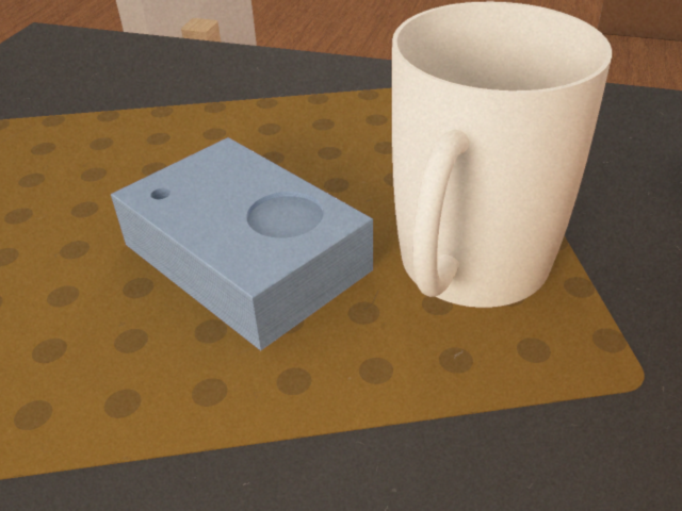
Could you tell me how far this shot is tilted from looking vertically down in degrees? 50 deg.
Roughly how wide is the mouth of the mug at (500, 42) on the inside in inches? 3.4 inches.
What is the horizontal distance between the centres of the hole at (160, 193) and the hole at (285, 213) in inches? 2.7 inches.
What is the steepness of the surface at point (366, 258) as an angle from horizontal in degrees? 90 deg.
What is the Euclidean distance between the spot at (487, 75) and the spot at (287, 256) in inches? 5.4 inches.
